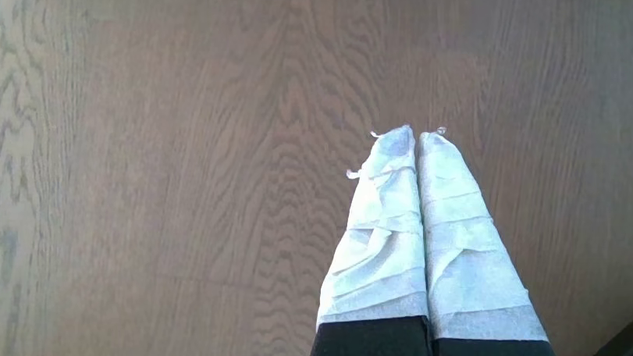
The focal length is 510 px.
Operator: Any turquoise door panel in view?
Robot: Nope.
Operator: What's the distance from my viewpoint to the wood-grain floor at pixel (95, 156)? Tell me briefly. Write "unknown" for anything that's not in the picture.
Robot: I'd estimate 0.719 m.
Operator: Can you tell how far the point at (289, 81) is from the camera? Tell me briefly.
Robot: 0.691 m, roughly.
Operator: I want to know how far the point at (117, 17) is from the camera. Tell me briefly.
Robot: Close to 0.725 m.
